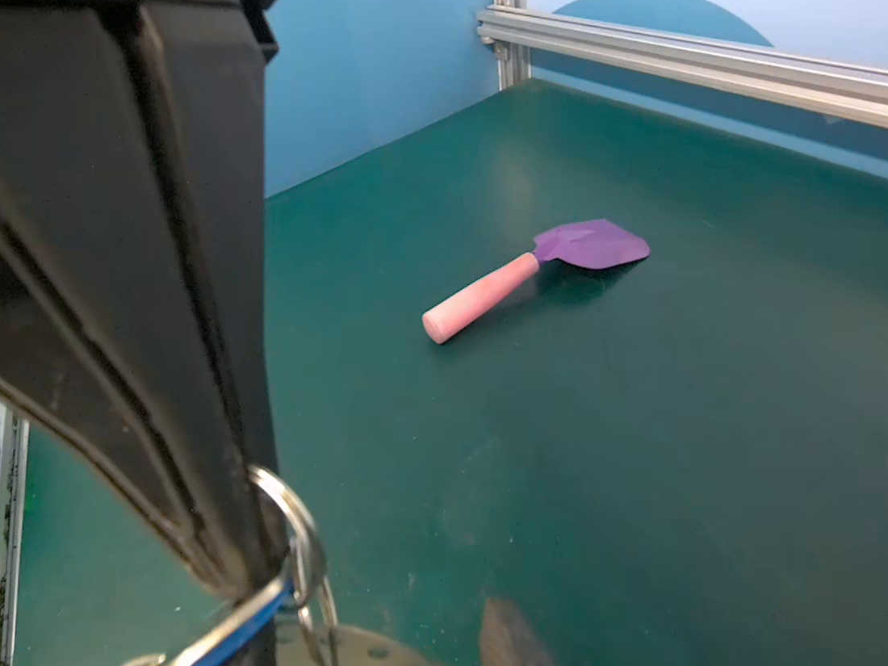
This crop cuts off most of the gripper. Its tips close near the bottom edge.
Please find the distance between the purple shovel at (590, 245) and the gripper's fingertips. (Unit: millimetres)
Approx. 411 millimetres.
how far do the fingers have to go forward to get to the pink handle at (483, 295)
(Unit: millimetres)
Approx. 320 millimetres.
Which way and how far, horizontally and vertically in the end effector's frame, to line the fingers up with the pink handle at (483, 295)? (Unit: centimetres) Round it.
Right 9 centimetres, down 9 centimetres.
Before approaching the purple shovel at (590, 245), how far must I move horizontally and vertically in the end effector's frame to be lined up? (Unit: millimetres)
Right 185 millimetres, down 65 millimetres.
